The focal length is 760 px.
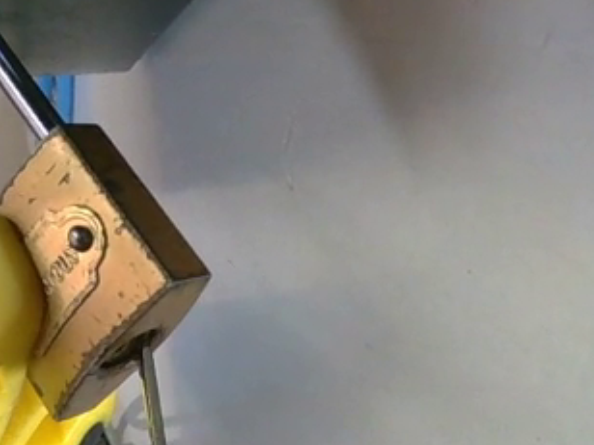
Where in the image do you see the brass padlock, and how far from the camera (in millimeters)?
[99,272], 88 millimeters

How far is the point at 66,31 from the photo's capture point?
0.537ft

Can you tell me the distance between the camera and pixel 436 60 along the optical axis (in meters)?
0.102

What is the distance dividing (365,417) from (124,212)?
0.216 ft

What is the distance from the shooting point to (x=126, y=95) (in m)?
0.265

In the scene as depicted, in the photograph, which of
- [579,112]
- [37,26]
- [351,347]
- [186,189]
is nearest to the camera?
[579,112]

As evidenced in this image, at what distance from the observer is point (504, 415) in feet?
0.325

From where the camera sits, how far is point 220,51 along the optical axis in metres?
0.173

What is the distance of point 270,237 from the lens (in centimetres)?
16.0

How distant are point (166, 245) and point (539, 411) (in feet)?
0.157

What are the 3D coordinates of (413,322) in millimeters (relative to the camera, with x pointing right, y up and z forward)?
(17, -15, 115)

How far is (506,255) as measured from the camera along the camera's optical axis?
9.5 cm

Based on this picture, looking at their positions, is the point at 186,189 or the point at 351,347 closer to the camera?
the point at 351,347

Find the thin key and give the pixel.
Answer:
[159, 444]

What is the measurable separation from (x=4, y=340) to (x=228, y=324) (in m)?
0.108

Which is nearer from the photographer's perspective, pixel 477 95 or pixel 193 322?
pixel 477 95

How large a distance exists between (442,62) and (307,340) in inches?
2.67

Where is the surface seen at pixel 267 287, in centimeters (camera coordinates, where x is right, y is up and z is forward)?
(-0.7, -1.4, 16.6)

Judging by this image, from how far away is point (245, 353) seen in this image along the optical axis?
0.610ft
